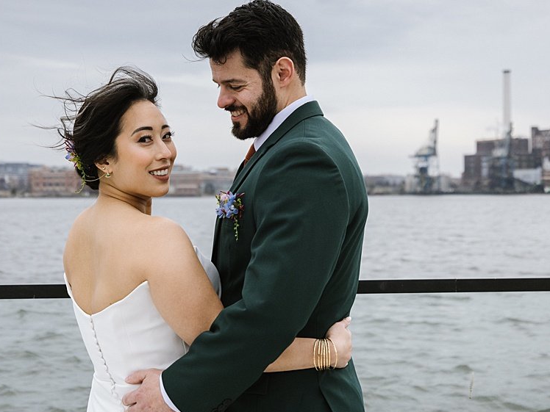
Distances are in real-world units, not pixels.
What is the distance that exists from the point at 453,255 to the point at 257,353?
4615cm

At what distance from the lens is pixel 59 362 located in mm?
2979

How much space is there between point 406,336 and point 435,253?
44505 millimetres

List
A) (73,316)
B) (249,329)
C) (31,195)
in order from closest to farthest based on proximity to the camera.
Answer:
(249,329) → (73,316) → (31,195)

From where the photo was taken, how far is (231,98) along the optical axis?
1943mm

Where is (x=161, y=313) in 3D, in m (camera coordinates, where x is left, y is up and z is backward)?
(0.26, -0.25, -1.80)

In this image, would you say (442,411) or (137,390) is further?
(442,411)

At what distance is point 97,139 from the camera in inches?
75.6

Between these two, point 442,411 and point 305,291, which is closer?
point 305,291

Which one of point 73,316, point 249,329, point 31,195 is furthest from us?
point 31,195

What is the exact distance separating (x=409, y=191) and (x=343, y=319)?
248 feet

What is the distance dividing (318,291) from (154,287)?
1.24 feet

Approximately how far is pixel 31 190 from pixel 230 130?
6327 centimetres

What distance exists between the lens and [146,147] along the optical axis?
193cm

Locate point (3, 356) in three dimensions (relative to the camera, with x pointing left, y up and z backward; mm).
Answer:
(1038, -576, -2935)

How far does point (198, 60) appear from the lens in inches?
80.9

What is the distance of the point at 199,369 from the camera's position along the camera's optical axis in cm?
172

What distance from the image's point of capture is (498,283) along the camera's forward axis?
304 centimetres

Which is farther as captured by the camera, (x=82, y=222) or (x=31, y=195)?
(x=31, y=195)

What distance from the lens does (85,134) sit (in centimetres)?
192

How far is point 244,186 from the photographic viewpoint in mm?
1896

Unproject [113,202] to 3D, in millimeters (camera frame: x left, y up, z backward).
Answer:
(406, 9, -1935)

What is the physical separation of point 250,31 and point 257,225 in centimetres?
47
